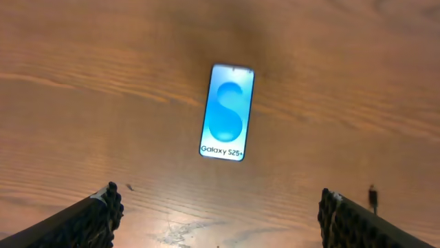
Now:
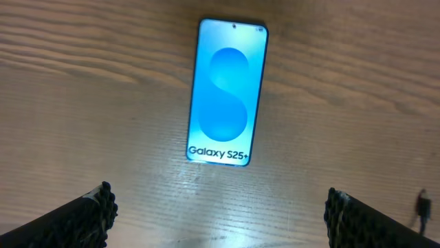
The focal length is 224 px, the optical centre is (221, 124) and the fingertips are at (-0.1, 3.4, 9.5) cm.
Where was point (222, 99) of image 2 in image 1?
[225, 113]
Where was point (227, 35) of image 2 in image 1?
[229, 75]
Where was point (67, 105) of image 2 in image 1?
[119, 115]
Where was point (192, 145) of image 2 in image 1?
[204, 144]
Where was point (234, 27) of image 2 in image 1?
[233, 70]
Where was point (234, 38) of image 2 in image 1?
[233, 76]
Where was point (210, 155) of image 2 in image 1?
[216, 152]
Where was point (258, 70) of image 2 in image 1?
[248, 96]
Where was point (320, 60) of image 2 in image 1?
[289, 92]
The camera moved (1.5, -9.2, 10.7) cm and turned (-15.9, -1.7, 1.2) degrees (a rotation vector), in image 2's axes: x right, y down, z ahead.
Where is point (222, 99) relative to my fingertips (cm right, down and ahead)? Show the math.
Same point in image 1: (225, 113)
Lens distortion: small
Without the rotation = (225, 113) rotated by (15.9, 1.7, -1.2) degrees = (231, 48)
Shift in y = 48 - 99 = -51 px
Pixels from centre = 48 - 124 = -76 px
Depth = (focal length * move down - pixels from centre * move ahead) / shift = (224 * (-9.2) - (-76) * 10.7) / (-51) = (-2060.8 - (-813.2)) / (-51) = -1247.6 / (-51) = 24.5 cm
Right of the camera = (x - centre x) * depth / focal length = (222 - 221) * 24.5 / 224 = 0.1 cm
Down from the camera = (y - centre y) * depth / focal length = (99 - 124) * 24.5 / 224 = -2.7 cm
From the fingertips = (right, down, depth) - fingertips = (0.1, -2.7, 24.5) - (-0.1, 3.4, 9.5) = (0.2, -6.1, 15.0) cm
If I closed now, would that point be between the fingertips? no
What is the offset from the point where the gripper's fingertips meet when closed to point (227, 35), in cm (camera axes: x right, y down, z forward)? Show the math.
Same point in image 1: (229, 75)
Lens distortion: small
Without the rotation = (229, 75) rotated by (15.9, 1.7, -1.2) degrees = (235, 3)
Shift in y = 3 - 35 = -32 px
Pixels from centre = 3 - 124 = -121 px
Depth = (focal length * move down - pixels from centre * move ahead) / shift = (224 * (-9.2) - (-121) * 10.7) / (-32) = (-2060.8 - (-1294.7)) / (-32) = -766.1 / (-32) = 23.9 cm
Right of the camera = (x - centre x) * depth / focal length = (227 - 221) * 23.9 / 224 = 0.6 cm
Down from the camera = (y - centre y) * depth / focal length = (35 - 124) * 23.9 / 224 = -9.5 cm
From the fingertips = (right, down, depth) - fingertips = (0.6, -9.5, 23.9) - (-0.1, 3.4, 9.5) = (0.7, -12.9, 14.4) cm
If I closed now, would that point be between the fingertips? no
